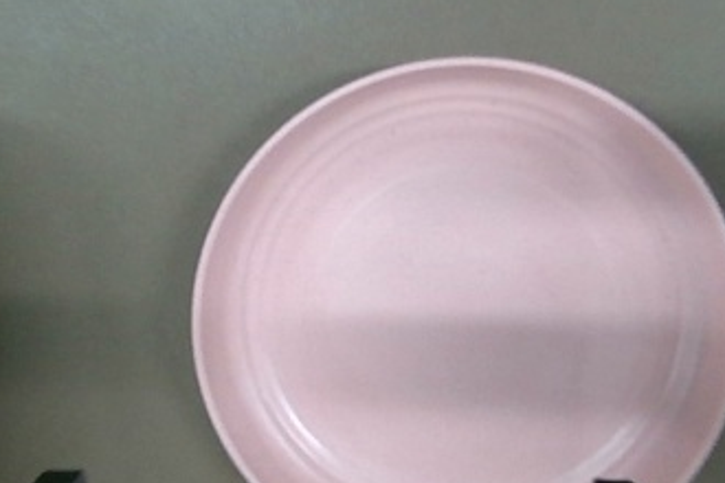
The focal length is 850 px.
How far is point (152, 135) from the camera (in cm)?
32.4
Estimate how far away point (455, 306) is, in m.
0.328
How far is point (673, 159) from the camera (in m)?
0.299
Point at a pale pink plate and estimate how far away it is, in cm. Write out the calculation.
Position in the image: (466, 312)
Endpoints: (240, 466), (696, 171)
Size in pixels = √((696 − 240)² + (466 − 171)²) = 543 px
Actual size ≈ 20.1 cm
Depth = focal length × actual size / size in pixels = 850 × 20.1 / 543 = 31.5 cm
